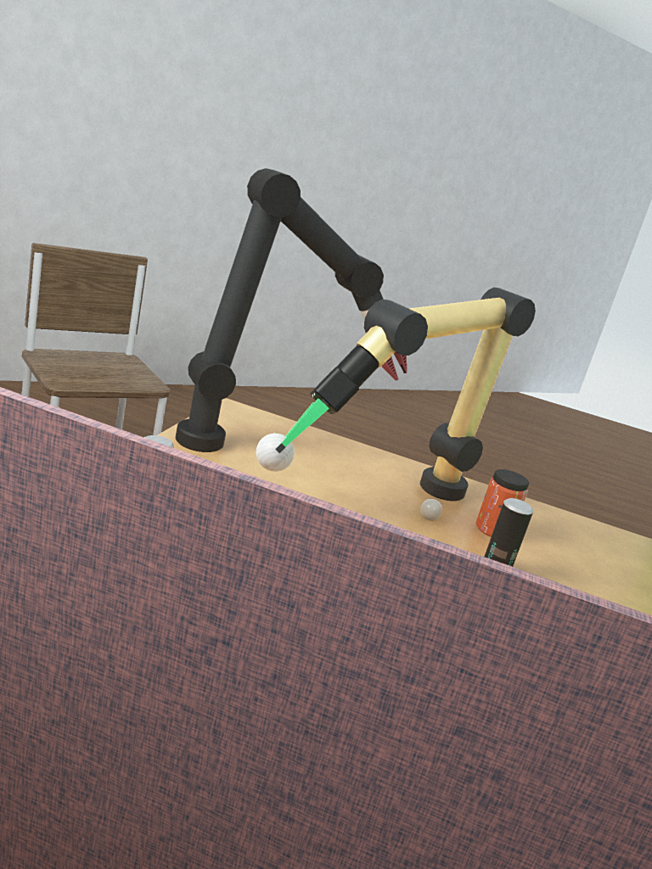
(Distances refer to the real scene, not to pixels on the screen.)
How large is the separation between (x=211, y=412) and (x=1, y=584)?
54.3 centimetres

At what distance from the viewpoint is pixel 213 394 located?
146.1 cm

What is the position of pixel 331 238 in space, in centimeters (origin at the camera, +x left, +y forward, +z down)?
(-1.1, 147.2, -39.6)

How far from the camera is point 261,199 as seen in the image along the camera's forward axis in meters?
1.336

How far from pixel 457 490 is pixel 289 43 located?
297.1 centimetres

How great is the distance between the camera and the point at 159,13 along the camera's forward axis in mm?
3265

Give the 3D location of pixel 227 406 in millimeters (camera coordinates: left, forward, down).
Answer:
(239, 1779, -67)

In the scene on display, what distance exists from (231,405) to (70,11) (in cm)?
230.2

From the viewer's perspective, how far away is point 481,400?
1.506 m

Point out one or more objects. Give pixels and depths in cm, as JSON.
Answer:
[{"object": "ball", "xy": [272, 455], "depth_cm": 123.7}]

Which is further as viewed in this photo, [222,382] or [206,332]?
[206,332]

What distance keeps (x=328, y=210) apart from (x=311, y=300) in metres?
0.525

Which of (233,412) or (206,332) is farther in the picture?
(206,332)

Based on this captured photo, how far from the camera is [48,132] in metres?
3.230

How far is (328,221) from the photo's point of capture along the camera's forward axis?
4189 millimetres

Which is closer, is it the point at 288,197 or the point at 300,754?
the point at 300,754

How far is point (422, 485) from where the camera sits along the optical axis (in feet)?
5.193

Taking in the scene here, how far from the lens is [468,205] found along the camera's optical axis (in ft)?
15.414
